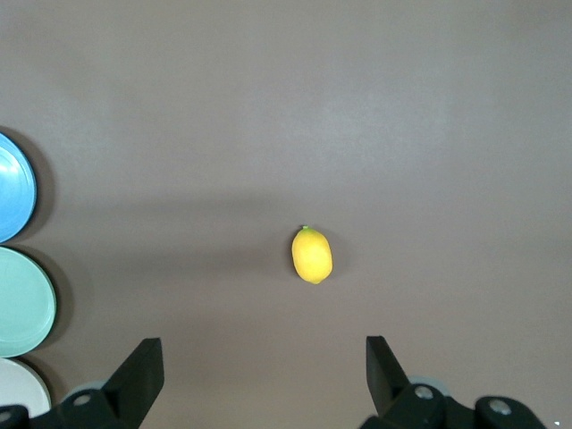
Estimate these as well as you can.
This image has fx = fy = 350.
Q1. State whether the lemon appears left or right of the gripper.
A1. right

Q2. By how much should the gripper move forward to bring its tips level with the lemon? No need to be exact.
A2. 35 centimetres

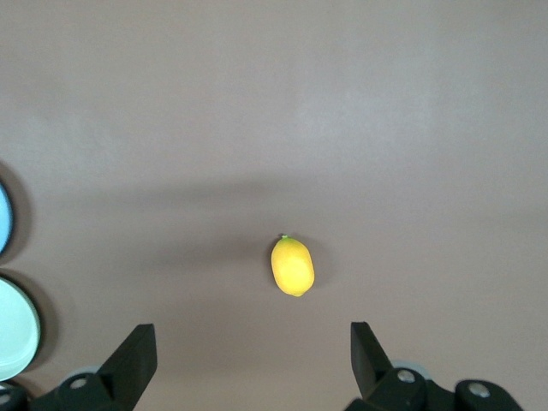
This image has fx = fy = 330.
Q3. State whether the lemon appears left or right of the gripper.
A3. right

Q4. By how much should the gripper move forward to bring its tips level with the lemon? No need to be exact.
A4. 30 centimetres

